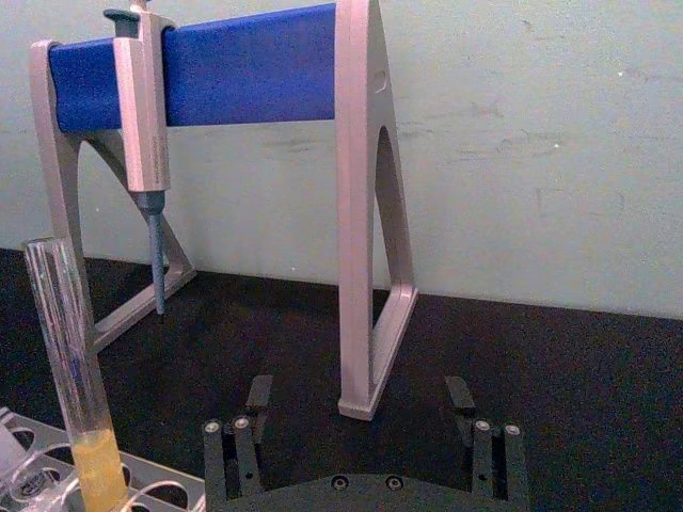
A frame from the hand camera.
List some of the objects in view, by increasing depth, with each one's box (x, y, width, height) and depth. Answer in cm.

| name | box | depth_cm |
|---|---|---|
| clear test tube | [25, 239, 102, 273] | 19.0 |
| blue pipette stand | [31, 0, 386, 420] | 25.3 |
| pipette | [105, 0, 68, 315] | 27.7 |

